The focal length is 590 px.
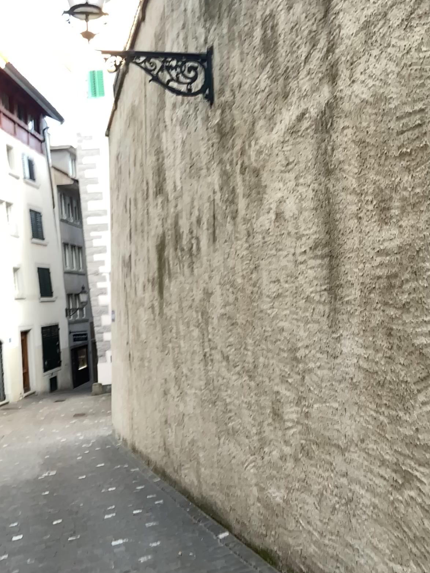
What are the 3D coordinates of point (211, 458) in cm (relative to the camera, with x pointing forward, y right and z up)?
(500, -3, -146)

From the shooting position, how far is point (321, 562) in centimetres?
301

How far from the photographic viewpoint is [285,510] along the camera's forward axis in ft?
11.3

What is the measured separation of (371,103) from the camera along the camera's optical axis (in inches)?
93.0

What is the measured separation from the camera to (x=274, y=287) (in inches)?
135

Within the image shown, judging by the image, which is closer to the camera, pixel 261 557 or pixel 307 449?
pixel 307 449

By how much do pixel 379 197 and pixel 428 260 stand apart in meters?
0.41

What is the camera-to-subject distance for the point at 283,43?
10.6ft

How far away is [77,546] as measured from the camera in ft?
15.5

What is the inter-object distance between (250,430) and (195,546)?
1079 mm

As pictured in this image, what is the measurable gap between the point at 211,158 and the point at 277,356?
194 cm

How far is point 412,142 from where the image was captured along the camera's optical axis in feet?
6.89

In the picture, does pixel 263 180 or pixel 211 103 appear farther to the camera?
pixel 211 103

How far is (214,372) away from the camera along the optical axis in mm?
4849

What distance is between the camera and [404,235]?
2157 millimetres

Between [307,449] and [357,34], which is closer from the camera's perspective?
[357,34]

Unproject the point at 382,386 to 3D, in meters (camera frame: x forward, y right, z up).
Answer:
(2.36, 0.68, -0.41)

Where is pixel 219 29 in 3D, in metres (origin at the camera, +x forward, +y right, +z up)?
(4.43, 0.04, 1.95)

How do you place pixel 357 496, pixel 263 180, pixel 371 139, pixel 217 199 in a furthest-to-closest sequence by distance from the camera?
pixel 217 199 > pixel 263 180 > pixel 357 496 > pixel 371 139

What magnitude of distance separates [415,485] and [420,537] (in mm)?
187

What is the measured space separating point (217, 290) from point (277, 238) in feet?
4.65

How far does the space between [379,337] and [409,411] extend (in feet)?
1.07

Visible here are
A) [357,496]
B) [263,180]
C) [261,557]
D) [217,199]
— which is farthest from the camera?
[217,199]
